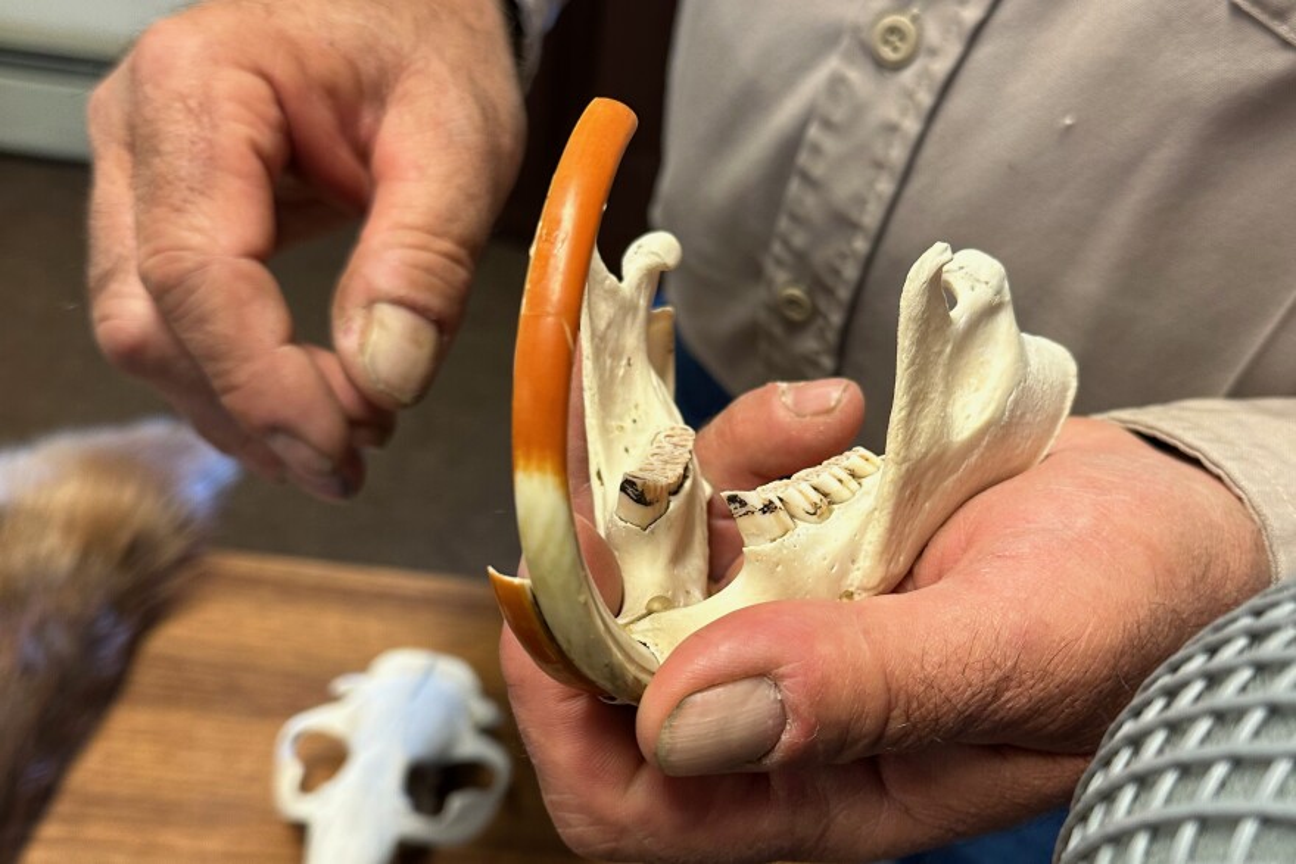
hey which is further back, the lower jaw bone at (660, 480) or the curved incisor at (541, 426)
lower jaw bone

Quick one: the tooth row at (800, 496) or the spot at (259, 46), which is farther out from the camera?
spot at (259, 46)

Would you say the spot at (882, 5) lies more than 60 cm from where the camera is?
no

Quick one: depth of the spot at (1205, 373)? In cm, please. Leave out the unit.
27.3

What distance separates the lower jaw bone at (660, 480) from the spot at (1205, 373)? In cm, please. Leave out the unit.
11.5

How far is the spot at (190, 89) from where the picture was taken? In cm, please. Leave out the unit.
27.0

